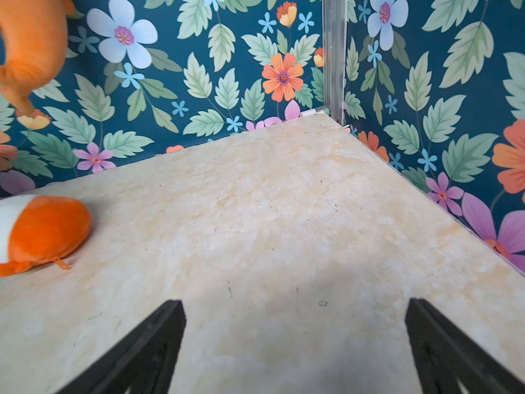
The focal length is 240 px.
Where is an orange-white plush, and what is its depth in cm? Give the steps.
Pixel: (28, 230)
Edge pixels: (18, 195), (26, 269)
Size in the image = sqrt((26 - 18)**2 + (269 - 195)**2) = 74 px
Physical size ~ 7.6 cm
Depth = focal length * physical size / size in the image = 240 * 7.6 / 74 = 24.6 cm
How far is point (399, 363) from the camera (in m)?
0.169
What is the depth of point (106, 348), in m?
0.196
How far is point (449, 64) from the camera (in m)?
0.277
